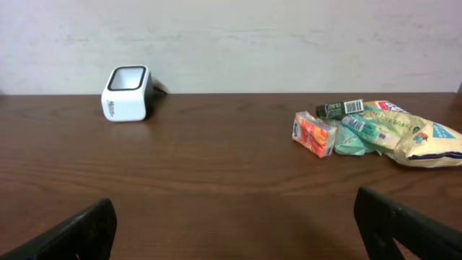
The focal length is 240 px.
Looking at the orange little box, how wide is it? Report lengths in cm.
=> 4.8 cm
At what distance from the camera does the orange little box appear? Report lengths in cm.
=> 36.8 cm
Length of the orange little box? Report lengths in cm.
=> 7.2 cm
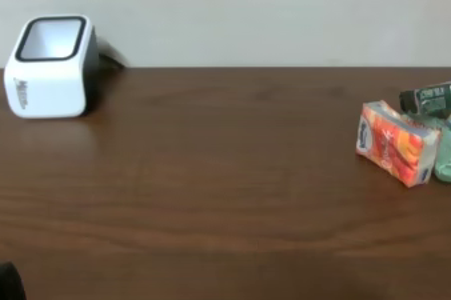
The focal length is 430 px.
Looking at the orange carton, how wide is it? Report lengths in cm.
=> 5.0 cm
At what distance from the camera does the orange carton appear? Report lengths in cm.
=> 36.8 cm
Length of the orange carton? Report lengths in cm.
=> 7.1 cm
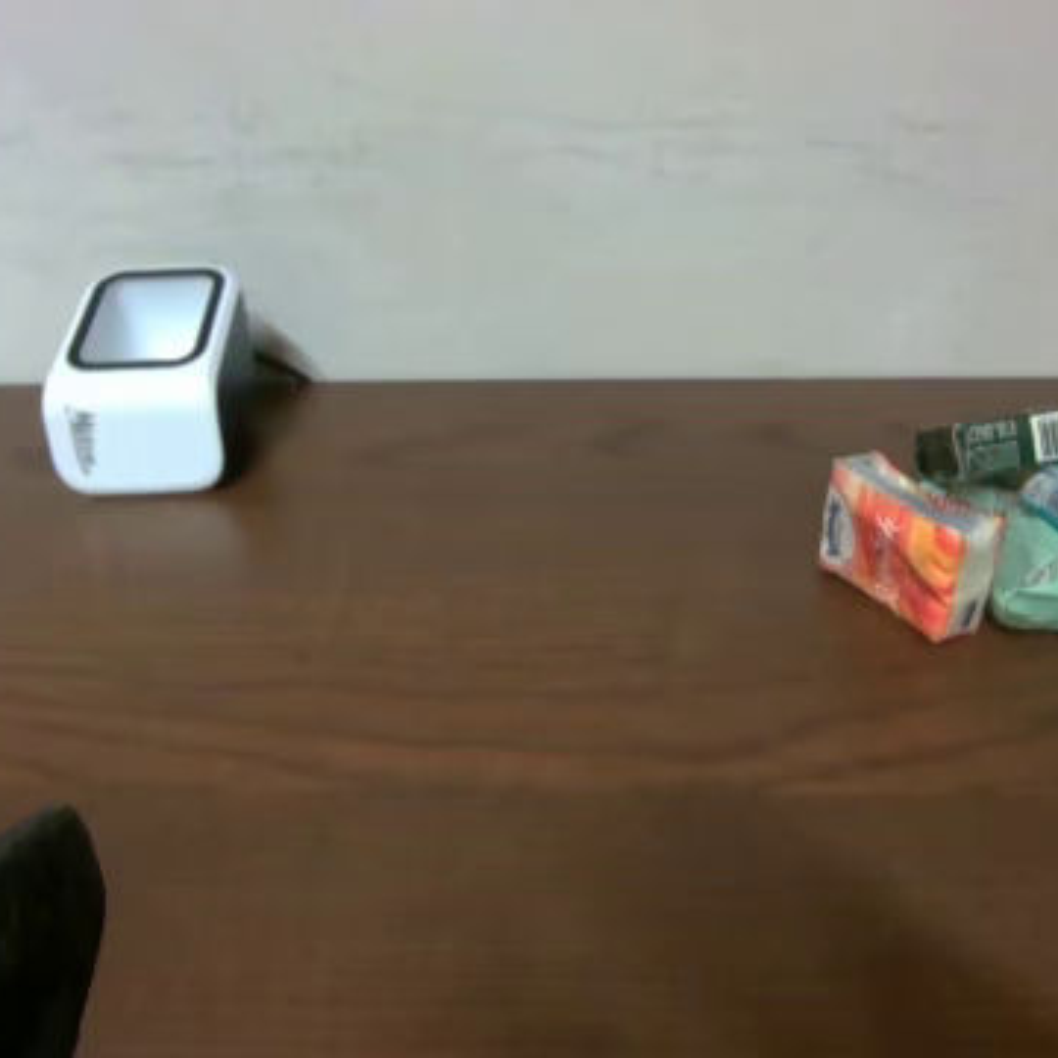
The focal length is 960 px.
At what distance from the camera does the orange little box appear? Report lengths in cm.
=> 36.8 cm
